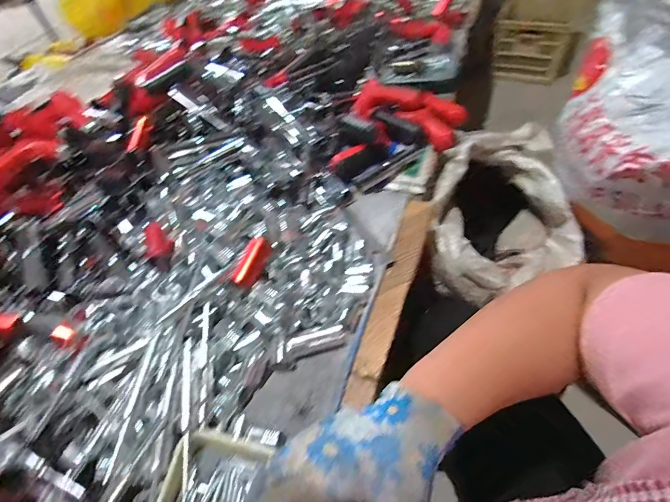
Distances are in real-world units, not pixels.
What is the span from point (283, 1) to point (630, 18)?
856 mm

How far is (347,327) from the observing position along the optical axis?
466mm

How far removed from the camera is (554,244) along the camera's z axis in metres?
0.655

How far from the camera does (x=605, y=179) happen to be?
53.1 cm

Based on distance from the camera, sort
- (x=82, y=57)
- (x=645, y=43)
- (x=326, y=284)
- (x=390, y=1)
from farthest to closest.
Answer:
1. (x=82, y=57)
2. (x=390, y=1)
3. (x=645, y=43)
4. (x=326, y=284)

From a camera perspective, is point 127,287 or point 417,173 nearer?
point 127,287

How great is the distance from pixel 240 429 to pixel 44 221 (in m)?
0.472

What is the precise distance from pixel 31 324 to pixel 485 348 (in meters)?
0.557

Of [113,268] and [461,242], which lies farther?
[461,242]

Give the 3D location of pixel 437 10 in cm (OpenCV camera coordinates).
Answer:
(27.1, -64.2, 101.8)

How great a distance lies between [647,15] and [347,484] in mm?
783

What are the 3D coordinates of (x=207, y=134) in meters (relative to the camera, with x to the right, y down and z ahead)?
(-0.235, -0.214, 0.680)

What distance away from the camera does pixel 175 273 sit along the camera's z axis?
0.473 metres

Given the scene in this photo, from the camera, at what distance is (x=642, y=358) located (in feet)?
0.828

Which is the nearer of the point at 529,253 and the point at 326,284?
the point at 326,284

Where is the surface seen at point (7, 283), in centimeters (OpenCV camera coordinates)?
(-48.6, 4.8, 53.2)

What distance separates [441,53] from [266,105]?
1.415ft

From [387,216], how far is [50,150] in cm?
58.4

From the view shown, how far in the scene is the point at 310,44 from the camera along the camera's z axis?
3.128ft

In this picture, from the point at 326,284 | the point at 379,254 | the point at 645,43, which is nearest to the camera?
the point at 326,284

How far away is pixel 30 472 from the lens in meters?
0.354

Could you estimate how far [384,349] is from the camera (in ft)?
1.517

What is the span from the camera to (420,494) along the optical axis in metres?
0.231
